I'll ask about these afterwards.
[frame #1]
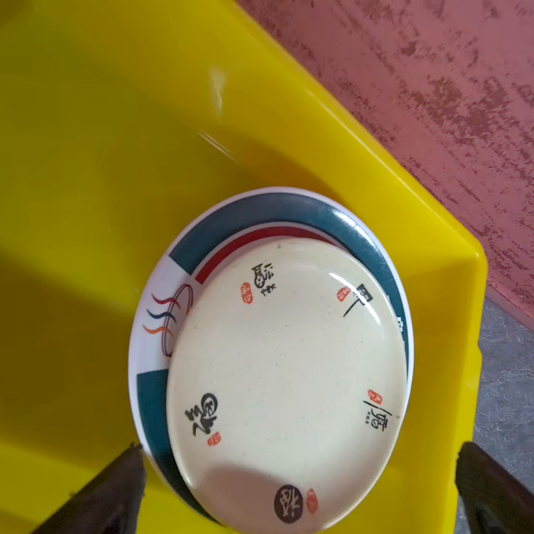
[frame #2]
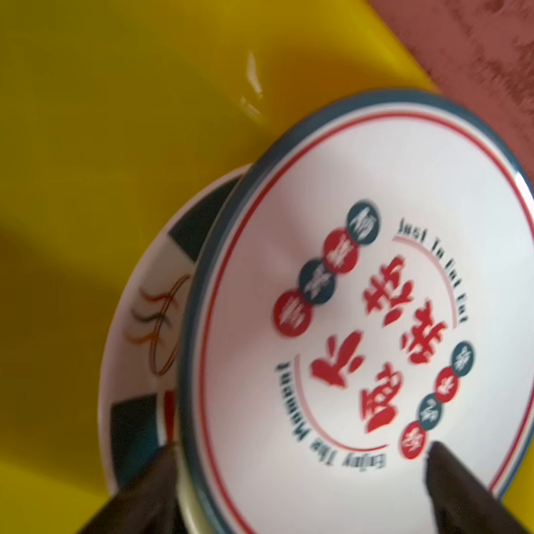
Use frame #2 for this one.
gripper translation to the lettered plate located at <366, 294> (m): right: 0.032 / up: 0.017 / forward: 0.068
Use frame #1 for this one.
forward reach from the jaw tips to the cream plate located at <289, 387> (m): 0.077
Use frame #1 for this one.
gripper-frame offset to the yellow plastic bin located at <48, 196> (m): left: 0.149 / up: 0.045 / forward: 0.132
